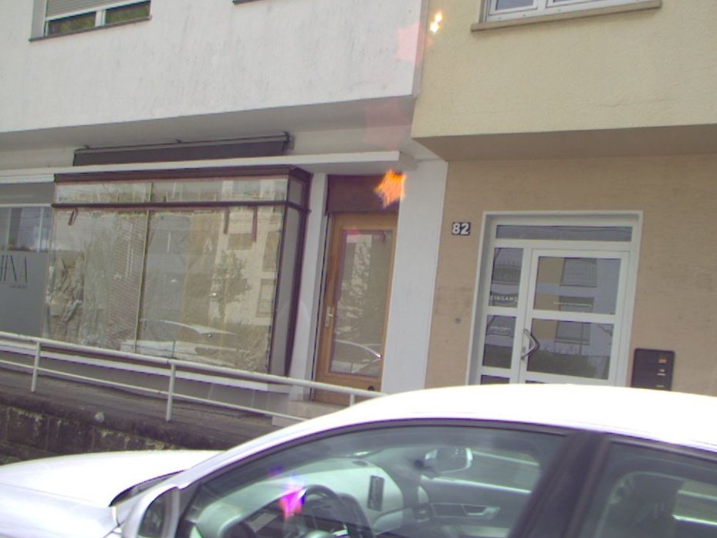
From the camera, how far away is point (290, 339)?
948 cm

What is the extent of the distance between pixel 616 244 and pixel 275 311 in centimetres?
389

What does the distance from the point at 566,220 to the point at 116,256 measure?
603 cm

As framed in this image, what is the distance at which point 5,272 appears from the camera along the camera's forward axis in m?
11.7

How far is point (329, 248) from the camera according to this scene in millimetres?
9657

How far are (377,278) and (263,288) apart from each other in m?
1.40

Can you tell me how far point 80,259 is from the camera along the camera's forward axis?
1094 centimetres

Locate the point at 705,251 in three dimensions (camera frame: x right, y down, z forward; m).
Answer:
(3.26, -0.14, 7.46)

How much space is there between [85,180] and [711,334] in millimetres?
8343

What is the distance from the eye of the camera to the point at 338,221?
31.8 feet

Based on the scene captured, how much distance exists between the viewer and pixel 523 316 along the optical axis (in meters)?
8.39

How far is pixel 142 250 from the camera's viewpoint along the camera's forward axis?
34.0 feet

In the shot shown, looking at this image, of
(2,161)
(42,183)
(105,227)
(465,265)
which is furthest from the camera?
(2,161)

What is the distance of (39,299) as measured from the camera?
11.3 m

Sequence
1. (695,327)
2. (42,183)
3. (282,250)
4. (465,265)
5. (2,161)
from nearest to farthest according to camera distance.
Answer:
(695,327) → (465,265) → (282,250) → (42,183) → (2,161)

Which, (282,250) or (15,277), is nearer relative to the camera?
(282,250)

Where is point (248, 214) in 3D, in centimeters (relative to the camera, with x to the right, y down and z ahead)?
(-138, -65, 956)

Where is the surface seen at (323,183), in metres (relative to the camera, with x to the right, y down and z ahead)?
(-0.45, -1.01, 9.62)

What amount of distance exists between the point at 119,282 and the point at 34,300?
6.11ft

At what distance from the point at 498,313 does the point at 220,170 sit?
390cm

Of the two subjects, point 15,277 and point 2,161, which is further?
point 2,161

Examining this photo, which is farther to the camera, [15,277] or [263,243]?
[15,277]

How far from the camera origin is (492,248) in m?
8.61
